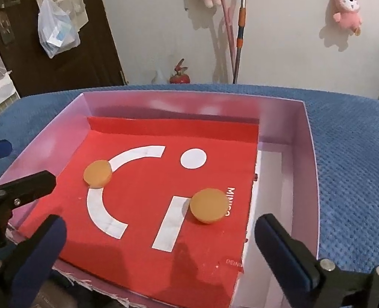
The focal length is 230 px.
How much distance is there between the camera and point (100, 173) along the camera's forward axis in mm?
262

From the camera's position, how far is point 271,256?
0.302 feet

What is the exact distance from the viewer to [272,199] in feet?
0.756

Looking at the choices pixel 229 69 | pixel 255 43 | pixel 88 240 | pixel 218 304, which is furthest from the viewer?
pixel 229 69

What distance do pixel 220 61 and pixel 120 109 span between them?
1.139 metres

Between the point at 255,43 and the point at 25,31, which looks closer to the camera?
the point at 25,31

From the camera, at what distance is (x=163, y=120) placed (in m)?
0.300

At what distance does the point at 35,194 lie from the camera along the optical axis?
128 mm

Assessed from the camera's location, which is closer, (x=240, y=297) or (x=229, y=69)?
(x=240, y=297)

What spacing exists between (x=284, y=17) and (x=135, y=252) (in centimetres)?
126.4

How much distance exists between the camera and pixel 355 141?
272 millimetres

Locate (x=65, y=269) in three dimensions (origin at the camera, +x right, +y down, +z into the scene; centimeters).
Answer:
(-10.7, 10.5, 16.5)

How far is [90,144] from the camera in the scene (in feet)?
1.068

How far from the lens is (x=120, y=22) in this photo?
123.7 centimetres

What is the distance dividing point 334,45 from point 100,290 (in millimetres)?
1425

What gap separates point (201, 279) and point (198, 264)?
1.5 cm

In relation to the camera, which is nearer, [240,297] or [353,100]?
[240,297]

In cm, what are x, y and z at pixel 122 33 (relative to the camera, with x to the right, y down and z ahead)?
(-41.4, -78.8, 129.5)

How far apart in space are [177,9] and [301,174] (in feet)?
4.095

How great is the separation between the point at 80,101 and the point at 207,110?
193 mm

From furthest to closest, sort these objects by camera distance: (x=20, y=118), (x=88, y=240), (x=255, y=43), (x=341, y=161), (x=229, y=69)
(x=229, y=69), (x=255, y=43), (x=20, y=118), (x=341, y=161), (x=88, y=240)

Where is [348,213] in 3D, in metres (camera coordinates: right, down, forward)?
(0.176, 0.065, 0.200)

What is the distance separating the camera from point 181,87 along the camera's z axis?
1.372 feet
